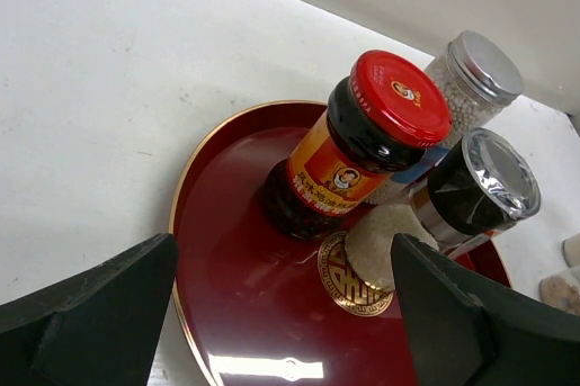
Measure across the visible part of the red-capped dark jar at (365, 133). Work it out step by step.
Actual size ≈ 14.1 cm
Edges: (275, 224), (425, 74)
Size in the image = √((425 - 275)² + (224 - 74)²) = 212 px
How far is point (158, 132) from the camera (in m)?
0.322
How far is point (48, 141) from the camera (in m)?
0.278
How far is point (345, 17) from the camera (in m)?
0.589
